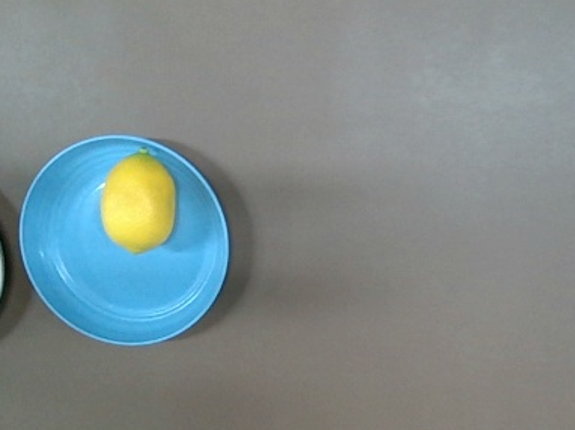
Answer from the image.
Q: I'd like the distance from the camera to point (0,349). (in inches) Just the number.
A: 24.7
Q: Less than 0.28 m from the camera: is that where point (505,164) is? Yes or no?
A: No
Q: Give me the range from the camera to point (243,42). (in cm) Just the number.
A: 54.1
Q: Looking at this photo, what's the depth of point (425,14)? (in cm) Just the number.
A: 50.8
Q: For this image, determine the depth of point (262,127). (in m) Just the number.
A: 0.548
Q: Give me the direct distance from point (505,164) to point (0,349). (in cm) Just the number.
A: 53.3
